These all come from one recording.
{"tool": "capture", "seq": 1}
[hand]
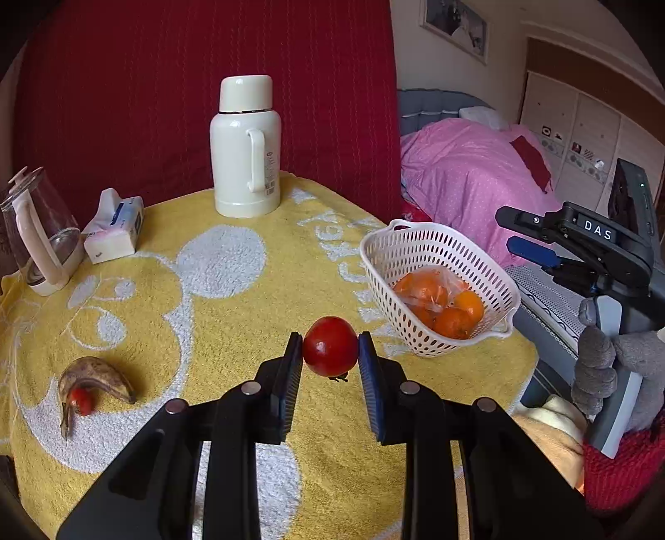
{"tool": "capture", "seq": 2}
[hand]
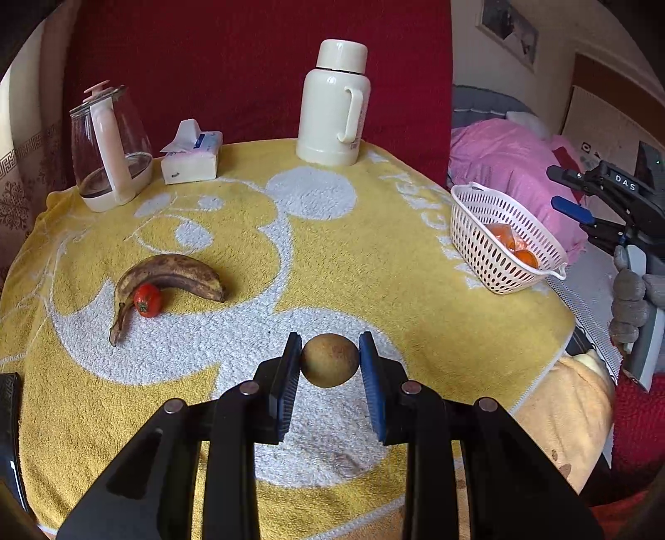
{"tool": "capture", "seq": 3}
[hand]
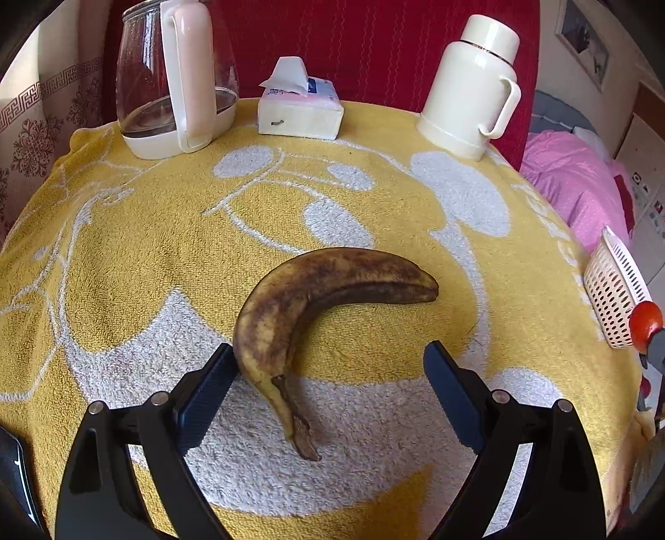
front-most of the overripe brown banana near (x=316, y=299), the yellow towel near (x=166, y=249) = The overripe brown banana
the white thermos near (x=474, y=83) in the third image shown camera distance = 233 mm
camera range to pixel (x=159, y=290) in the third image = 125 mm
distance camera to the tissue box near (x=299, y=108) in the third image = 230 mm
